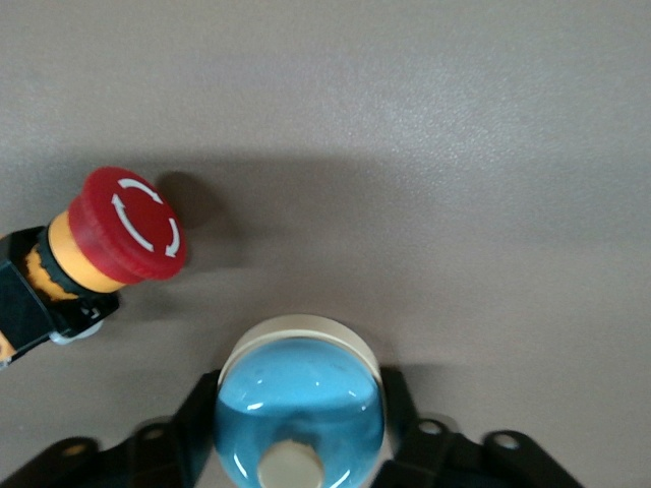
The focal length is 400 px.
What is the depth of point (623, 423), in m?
0.16
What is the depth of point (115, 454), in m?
0.11
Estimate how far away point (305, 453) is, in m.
0.11
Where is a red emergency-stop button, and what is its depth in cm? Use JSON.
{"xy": [127, 231], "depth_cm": 11.0}
